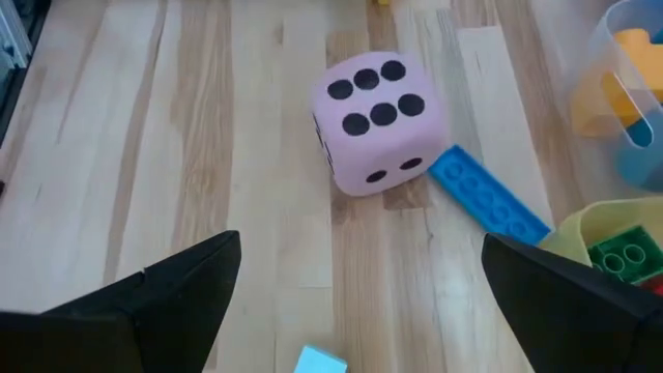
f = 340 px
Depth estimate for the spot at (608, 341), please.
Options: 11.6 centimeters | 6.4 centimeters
6.4 centimeters
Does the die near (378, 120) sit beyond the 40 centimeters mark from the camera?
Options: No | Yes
No
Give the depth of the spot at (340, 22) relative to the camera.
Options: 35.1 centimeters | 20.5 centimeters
35.1 centimeters
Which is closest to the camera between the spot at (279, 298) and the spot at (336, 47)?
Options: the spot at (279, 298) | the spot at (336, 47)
the spot at (279, 298)
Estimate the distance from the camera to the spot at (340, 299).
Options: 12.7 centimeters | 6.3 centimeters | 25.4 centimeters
25.4 centimeters
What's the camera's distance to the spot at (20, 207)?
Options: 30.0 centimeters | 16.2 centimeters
30.0 centimeters
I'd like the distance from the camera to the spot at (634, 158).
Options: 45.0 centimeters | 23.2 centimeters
23.2 centimeters
